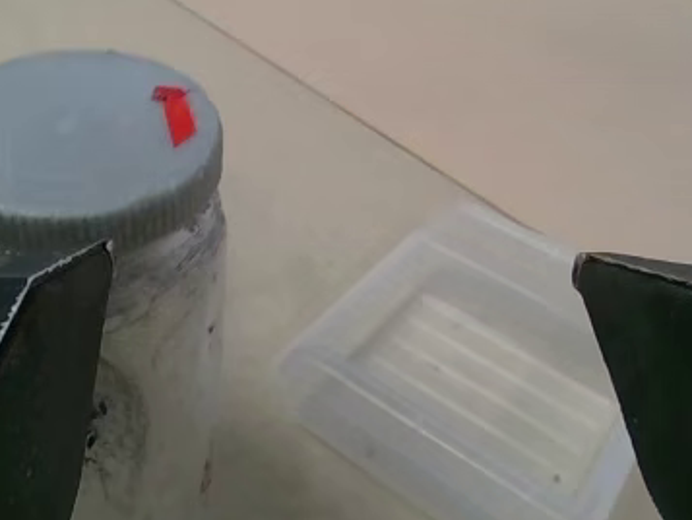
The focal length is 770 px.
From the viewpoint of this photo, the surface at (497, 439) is 26 cm away.
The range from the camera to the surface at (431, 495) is 25 cm.
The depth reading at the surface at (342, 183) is 37 cm.
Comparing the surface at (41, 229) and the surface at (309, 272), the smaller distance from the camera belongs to the surface at (41, 229).
